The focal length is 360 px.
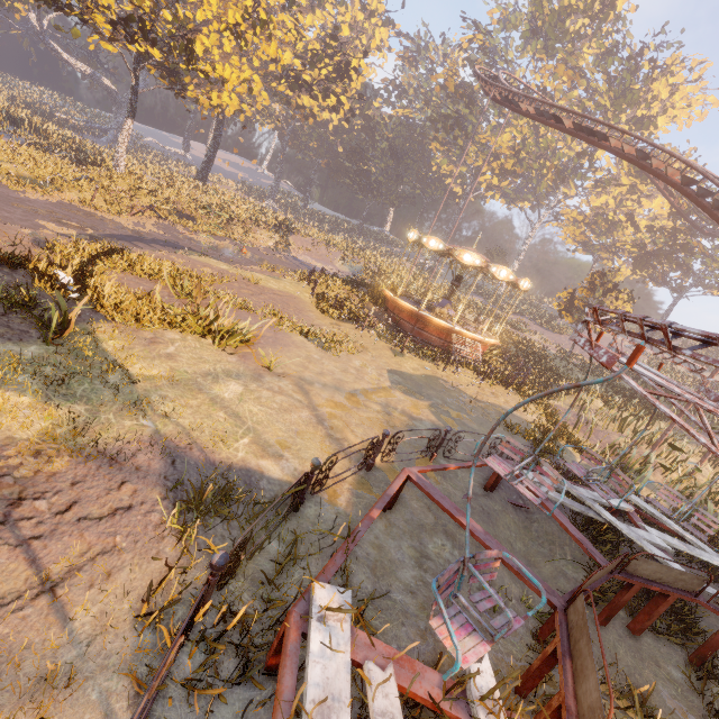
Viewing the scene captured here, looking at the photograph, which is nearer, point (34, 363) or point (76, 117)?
point (34, 363)

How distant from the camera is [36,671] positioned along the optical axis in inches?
106

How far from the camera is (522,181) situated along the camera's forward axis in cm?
5641

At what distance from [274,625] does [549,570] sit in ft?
19.8

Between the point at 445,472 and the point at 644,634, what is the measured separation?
4.34m

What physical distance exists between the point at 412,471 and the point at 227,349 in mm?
5615

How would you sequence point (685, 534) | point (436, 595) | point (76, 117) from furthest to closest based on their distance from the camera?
1. point (76, 117)
2. point (685, 534)
3. point (436, 595)

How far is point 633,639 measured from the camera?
628 cm

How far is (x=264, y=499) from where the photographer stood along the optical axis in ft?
17.5

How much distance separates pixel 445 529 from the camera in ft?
21.0

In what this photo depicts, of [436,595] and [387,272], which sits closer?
[436,595]

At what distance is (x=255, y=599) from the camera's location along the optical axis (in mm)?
3717

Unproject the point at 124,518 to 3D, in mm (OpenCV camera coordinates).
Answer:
(-2624, 1772, 4008)

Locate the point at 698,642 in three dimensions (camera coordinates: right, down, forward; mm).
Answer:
(5848, 4878, 6207)

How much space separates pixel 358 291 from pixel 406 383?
12.1 meters

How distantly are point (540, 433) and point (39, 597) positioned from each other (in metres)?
14.0

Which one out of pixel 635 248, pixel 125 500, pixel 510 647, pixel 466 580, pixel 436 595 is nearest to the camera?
pixel 436 595

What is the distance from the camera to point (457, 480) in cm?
815

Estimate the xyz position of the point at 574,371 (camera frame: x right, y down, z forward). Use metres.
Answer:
(15.72, 0.86, 26.27)

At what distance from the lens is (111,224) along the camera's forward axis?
17.6 metres

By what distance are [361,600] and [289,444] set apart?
3.15m

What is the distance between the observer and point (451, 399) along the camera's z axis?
42.1 ft

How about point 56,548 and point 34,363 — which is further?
point 34,363
